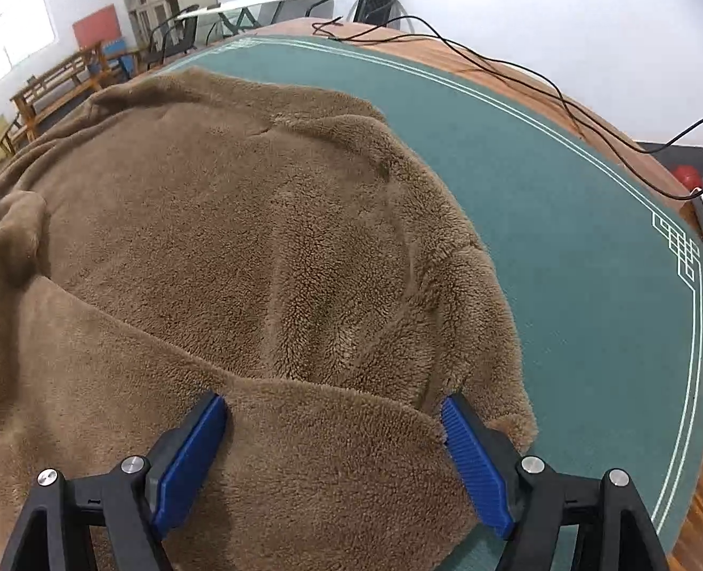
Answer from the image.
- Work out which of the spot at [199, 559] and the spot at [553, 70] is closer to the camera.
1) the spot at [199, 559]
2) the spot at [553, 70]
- 1
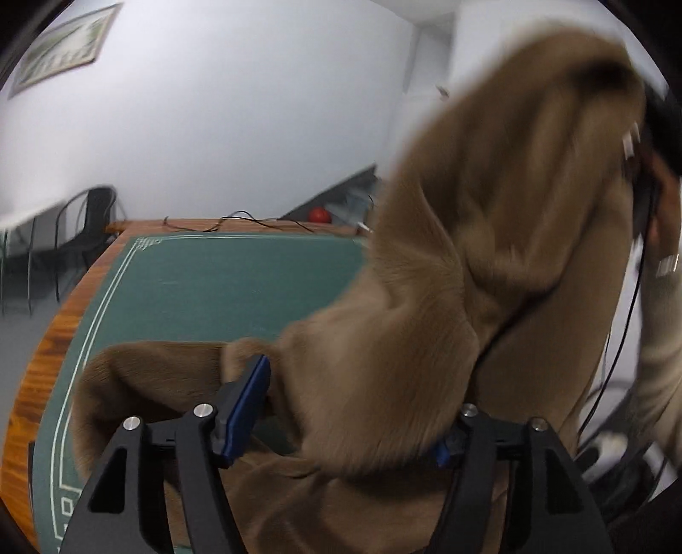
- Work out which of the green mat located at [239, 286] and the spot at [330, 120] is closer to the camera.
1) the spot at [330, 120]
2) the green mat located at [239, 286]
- 2
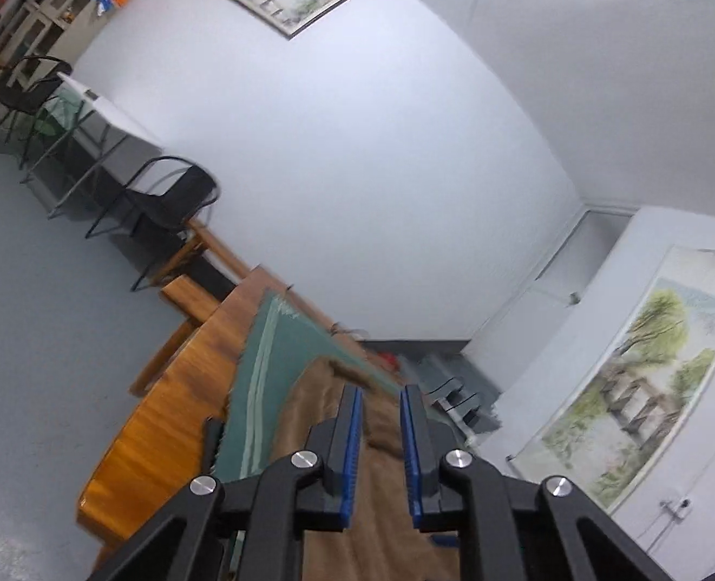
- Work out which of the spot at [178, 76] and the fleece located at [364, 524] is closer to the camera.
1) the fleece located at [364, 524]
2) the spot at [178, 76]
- 1
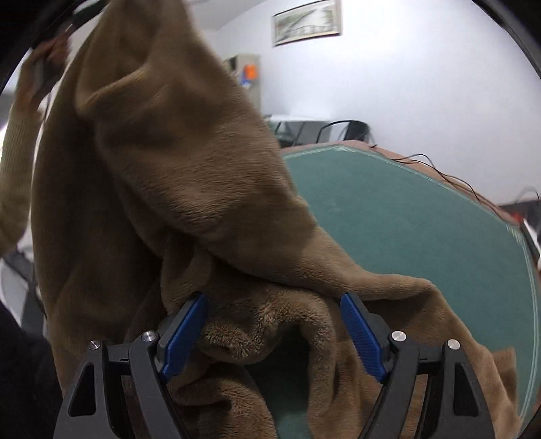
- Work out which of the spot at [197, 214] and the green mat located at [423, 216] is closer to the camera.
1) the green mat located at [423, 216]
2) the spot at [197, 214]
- 2
